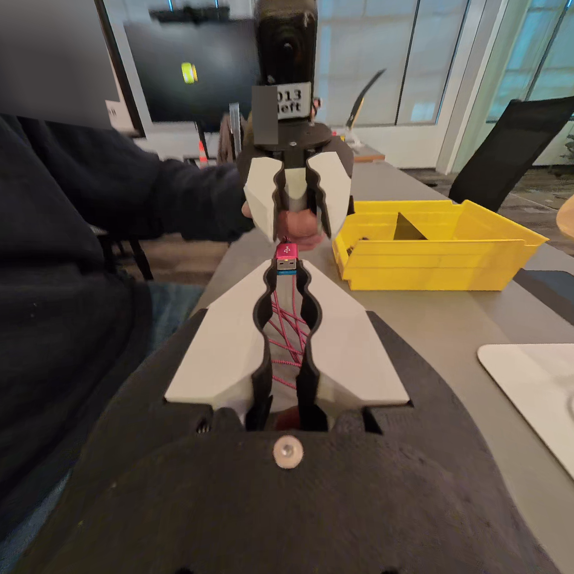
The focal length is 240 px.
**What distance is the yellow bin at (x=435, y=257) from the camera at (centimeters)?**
38 cm

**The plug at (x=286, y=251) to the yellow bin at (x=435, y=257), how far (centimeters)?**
33 cm

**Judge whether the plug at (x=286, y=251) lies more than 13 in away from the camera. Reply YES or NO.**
NO

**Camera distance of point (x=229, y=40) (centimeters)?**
285 cm

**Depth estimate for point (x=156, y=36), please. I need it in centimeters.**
286 cm

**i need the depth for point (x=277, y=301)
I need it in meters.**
0.40 m

